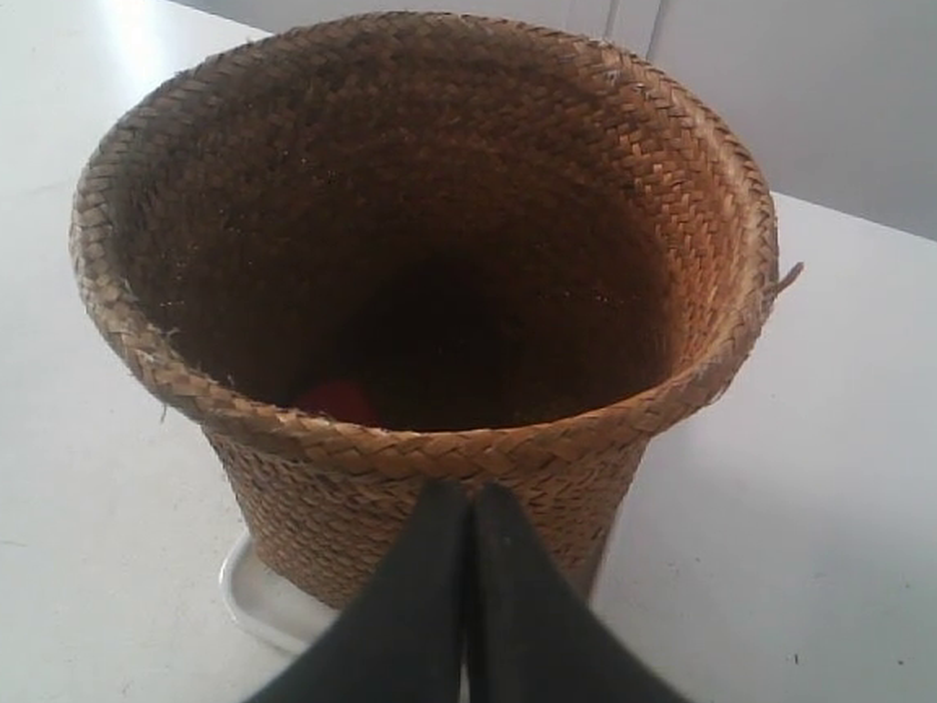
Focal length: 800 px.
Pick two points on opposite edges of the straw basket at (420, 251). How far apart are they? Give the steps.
Real size ≈ 32.7 cm
Edge pixels: (317, 25), (591, 588)
Apparent size = √((591 - 317)² + (588 - 25)²) = 626 px
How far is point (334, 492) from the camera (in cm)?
27.4
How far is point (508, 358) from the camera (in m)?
0.528
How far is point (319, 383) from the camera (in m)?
0.496
